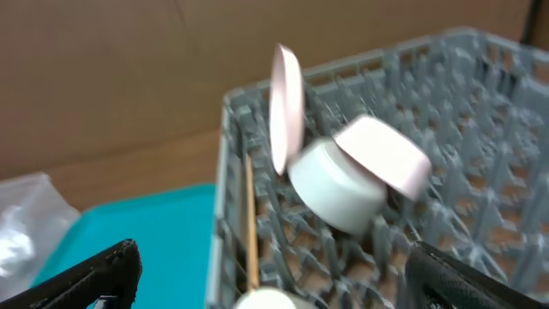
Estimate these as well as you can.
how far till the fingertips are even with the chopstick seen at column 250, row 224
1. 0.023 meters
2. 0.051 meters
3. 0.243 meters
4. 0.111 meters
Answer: 3
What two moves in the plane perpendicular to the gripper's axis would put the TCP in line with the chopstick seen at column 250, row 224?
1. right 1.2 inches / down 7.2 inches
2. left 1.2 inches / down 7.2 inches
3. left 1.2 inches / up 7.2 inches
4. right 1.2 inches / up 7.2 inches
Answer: 2
